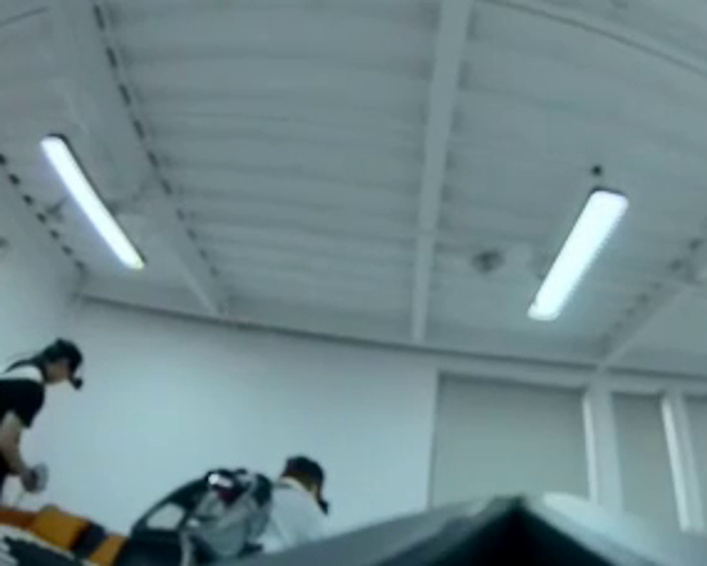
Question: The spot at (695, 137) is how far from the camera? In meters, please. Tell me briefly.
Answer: Somewhere near 1.25 meters.

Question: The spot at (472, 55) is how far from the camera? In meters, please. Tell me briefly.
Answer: Somewhere near 1.44 meters.

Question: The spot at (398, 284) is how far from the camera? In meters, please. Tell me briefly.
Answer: Somewhere near 2.93 meters.

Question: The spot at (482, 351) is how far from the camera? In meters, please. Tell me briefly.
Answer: Somewhere near 3.13 meters.

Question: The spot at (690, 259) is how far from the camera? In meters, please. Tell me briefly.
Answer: Somewhere near 1.79 meters.

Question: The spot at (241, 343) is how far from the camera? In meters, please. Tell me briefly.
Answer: Somewhere near 3.52 meters.

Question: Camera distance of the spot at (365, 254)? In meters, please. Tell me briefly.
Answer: Approximately 2.73 meters.

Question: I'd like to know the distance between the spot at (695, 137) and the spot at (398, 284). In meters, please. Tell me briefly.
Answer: Looks like 2.24 meters.

